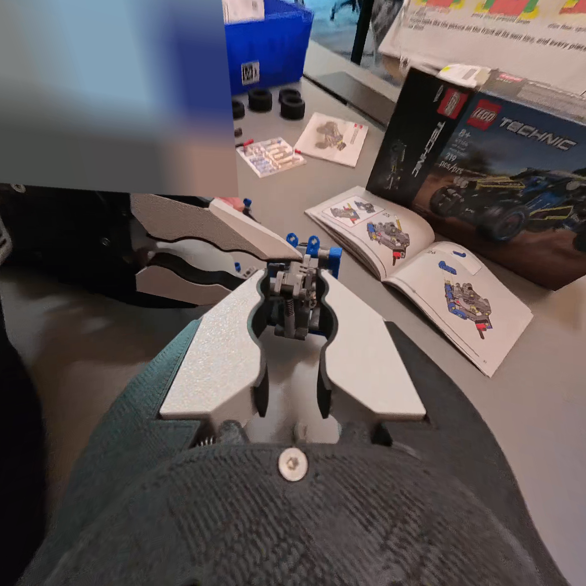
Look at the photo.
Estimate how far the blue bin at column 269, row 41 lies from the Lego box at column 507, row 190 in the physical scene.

47.9cm

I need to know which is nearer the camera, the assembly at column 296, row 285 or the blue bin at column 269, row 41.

the assembly

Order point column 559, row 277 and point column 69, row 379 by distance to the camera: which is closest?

point column 69, row 379

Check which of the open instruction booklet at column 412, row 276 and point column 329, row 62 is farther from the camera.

point column 329, row 62

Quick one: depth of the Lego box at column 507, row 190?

24.8cm

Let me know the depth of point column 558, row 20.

25.5cm

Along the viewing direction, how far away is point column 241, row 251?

14.9cm

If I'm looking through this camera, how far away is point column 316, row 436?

19.3cm

